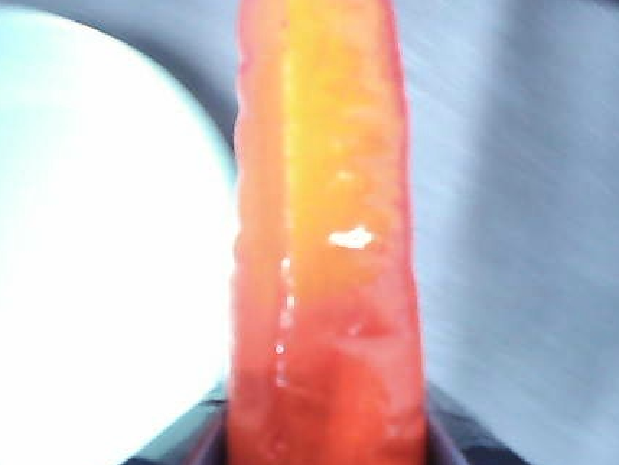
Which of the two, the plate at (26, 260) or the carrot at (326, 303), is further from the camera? The plate.
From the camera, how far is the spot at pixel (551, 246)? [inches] 9.4 in.
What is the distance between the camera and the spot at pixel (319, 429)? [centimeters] 9.5 cm.
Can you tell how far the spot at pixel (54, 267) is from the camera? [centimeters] 26.4 cm.
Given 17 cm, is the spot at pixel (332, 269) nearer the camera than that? Yes.
